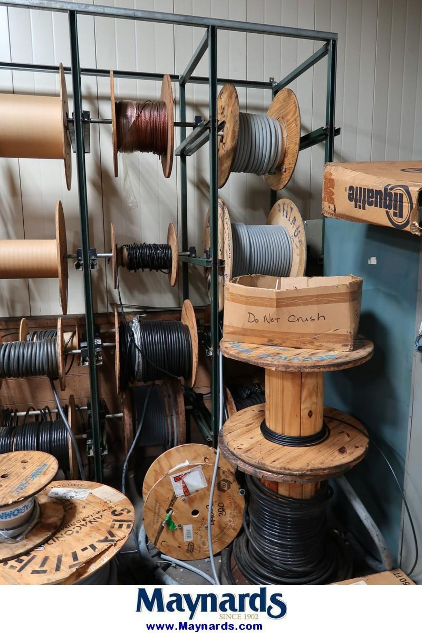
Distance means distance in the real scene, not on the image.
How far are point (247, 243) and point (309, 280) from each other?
65 cm

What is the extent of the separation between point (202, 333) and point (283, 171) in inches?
42.6

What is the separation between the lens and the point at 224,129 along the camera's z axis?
2346 millimetres

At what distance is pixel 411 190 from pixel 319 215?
6.34 ft

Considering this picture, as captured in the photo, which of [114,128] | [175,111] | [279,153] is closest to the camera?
[114,128]

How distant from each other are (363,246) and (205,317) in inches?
52.1

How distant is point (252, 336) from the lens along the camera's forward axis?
1604mm

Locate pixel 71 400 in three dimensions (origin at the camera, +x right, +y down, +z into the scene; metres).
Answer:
(-0.84, 0.50, 2.54)

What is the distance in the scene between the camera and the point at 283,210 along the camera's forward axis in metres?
2.59

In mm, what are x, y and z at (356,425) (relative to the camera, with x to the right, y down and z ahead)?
(640, 480, 1866)

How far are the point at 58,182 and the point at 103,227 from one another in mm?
391

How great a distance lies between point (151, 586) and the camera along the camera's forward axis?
4.26 ft

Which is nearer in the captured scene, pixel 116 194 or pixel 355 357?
pixel 355 357

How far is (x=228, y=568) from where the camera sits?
194cm

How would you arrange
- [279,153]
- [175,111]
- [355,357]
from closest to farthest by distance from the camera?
[355,357] < [279,153] < [175,111]

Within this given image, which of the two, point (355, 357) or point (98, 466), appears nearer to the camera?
point (355, 357)

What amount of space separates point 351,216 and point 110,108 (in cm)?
187

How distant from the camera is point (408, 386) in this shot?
1707mm

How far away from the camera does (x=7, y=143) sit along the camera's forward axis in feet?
7.11

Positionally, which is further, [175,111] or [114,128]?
[175,111]

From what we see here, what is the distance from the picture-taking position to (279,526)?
1787mm

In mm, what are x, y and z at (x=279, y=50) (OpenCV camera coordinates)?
(477, -1862, 2980)

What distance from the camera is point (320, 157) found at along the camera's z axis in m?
3.14
